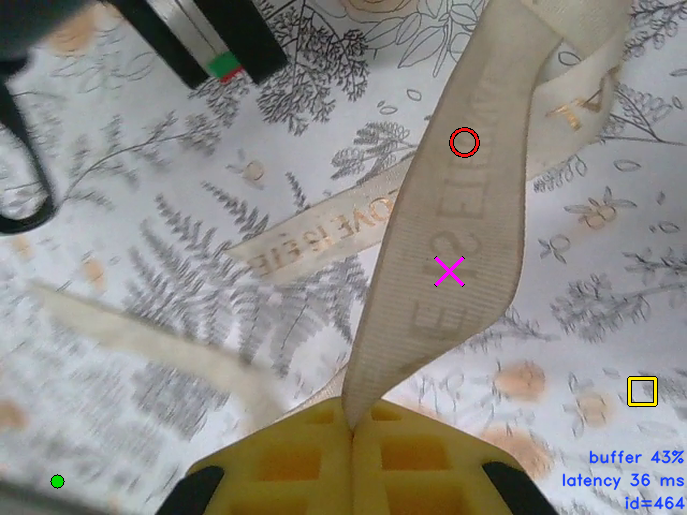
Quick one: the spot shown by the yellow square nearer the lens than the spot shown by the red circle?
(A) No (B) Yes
A
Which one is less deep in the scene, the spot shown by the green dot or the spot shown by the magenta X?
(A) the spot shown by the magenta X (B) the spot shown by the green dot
A
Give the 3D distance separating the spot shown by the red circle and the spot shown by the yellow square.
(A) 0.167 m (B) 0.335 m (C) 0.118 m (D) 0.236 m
C
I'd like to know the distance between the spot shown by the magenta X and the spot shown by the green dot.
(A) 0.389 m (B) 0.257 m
A
